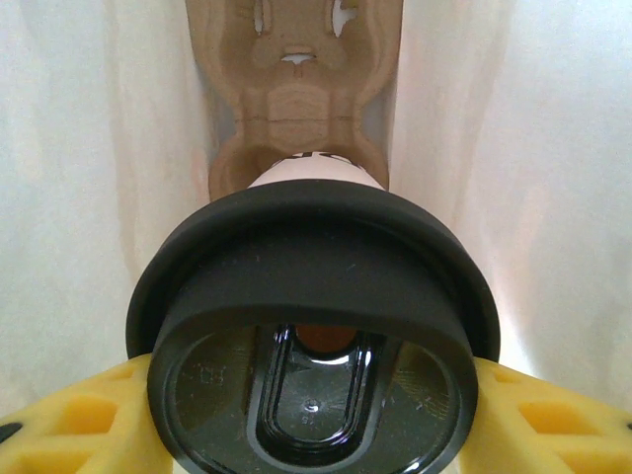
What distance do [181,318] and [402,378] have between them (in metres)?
0.044

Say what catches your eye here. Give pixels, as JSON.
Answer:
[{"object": "takeout coffee", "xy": [311, 327]}, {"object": "brown cup carrier", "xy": [296, 98]}]

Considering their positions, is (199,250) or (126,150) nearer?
(199,250)

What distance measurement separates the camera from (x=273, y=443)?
0.082 m

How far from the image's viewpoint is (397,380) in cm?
7.6

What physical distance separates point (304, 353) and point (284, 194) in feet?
0.105

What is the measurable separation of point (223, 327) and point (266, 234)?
2.0 cm

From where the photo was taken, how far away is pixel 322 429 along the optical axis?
0.275ft

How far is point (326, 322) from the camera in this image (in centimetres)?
6.4

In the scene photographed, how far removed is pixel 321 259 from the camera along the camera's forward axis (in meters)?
0.071

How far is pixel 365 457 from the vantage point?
3.27 inches

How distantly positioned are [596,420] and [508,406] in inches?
0.53

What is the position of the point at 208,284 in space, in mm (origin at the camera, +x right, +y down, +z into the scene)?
(-20, 9, 70)

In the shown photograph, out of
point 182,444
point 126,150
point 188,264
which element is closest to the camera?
point 182,444

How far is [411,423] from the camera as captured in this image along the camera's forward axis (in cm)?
7.4

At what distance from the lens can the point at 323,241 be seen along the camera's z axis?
0.244 feet

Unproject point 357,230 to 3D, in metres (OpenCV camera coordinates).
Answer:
(0.008, -0.001, 0.078)
